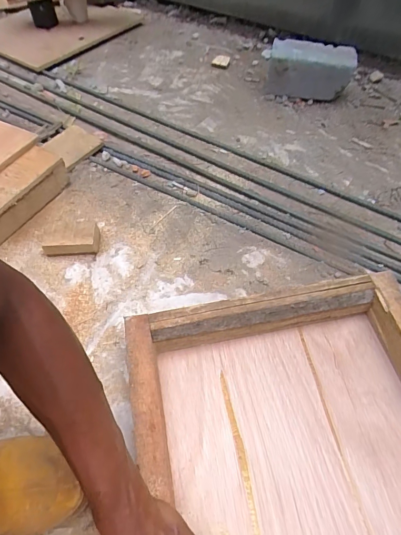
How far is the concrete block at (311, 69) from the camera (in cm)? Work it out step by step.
Edge pixels: (269, 62), (353, 74)
Physical size ≈ 22.1 cm
Apparent size = √((353 - 269)² + (74 - 62)²) = 85 px
Focal length ≈ 350 px
Distance from the camera = focal length · physical size / apparent size = 350 · 22.1 / 85 = 91.0 cm
